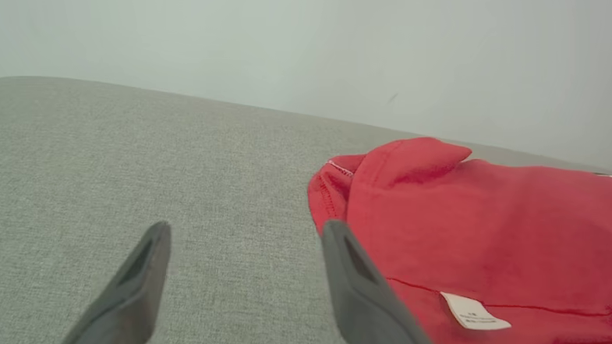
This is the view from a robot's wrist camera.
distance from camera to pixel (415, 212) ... 0.29 meters
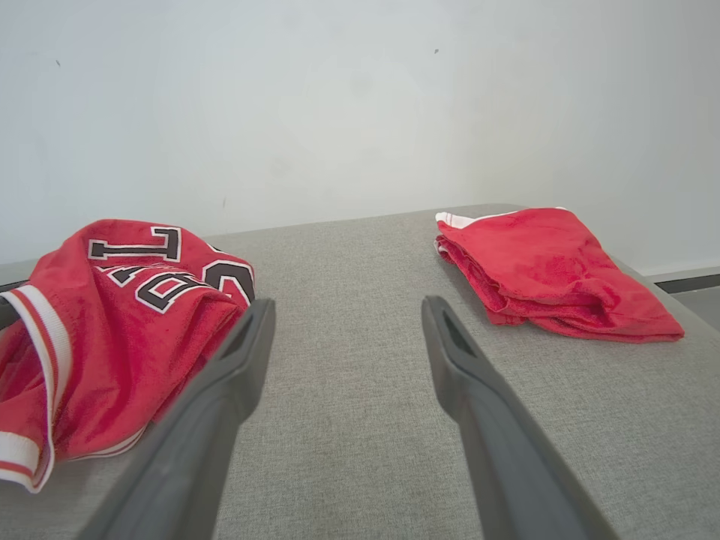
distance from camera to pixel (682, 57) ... 0.61 meters
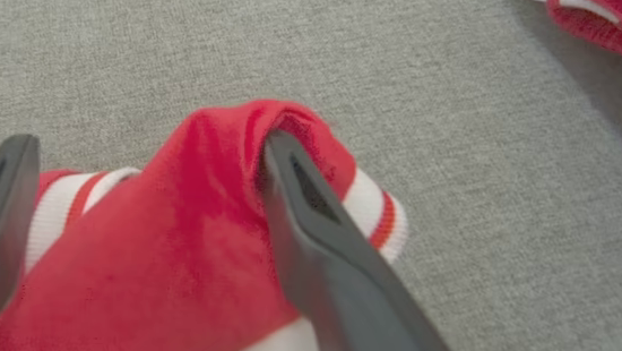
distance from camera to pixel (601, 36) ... 0.19 meters
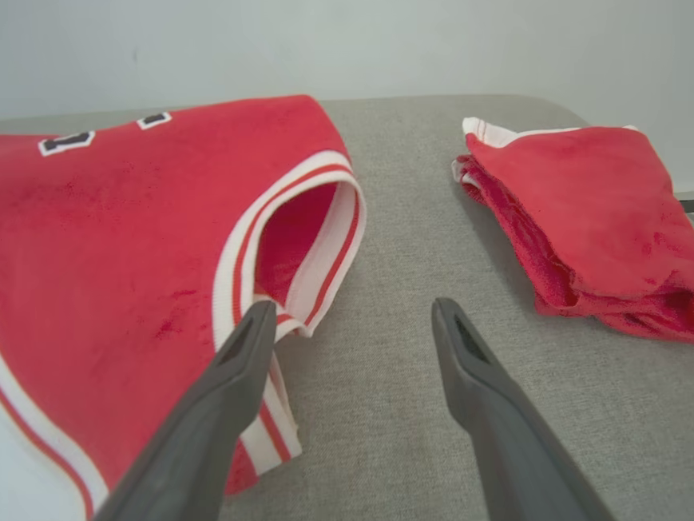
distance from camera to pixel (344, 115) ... 0.36 meters
